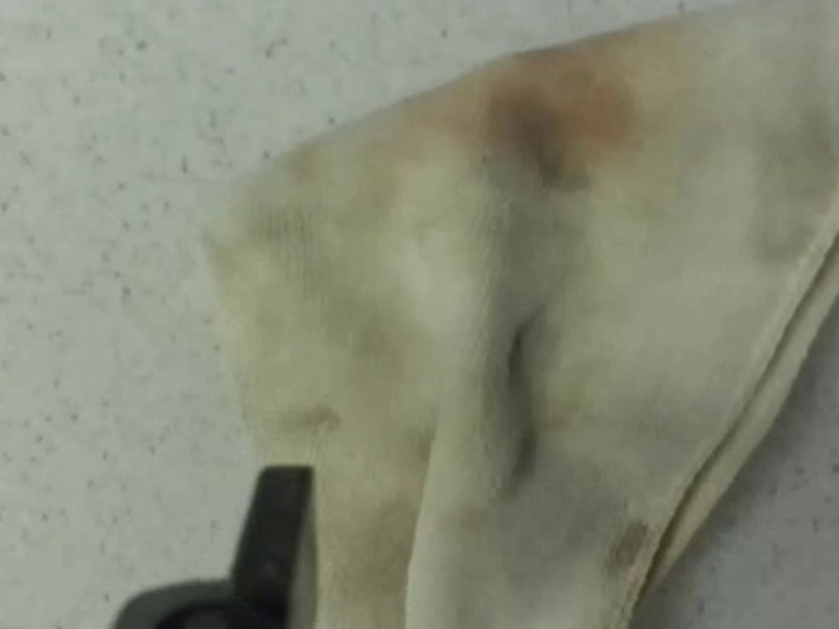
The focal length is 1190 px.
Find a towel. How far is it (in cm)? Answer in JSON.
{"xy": [535, 262], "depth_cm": 29.9}
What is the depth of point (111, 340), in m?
0.32
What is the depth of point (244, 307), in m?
0.31
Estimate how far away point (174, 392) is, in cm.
32.3
